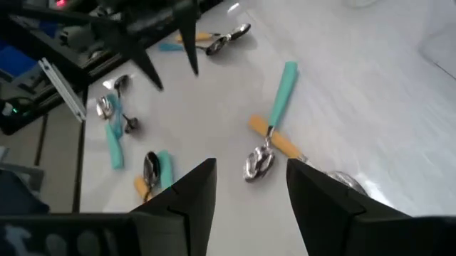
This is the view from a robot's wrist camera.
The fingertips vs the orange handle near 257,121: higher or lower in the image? Lower.
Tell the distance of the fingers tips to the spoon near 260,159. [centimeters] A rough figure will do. Approximately 19 cm.
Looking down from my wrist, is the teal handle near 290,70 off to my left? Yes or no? No.
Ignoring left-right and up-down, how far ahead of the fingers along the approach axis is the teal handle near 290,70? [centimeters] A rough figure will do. Approximately 27 cm.
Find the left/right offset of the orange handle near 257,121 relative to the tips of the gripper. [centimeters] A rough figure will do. 3 cm right.
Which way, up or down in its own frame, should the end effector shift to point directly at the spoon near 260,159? Down.
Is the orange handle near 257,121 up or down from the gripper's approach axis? Down.
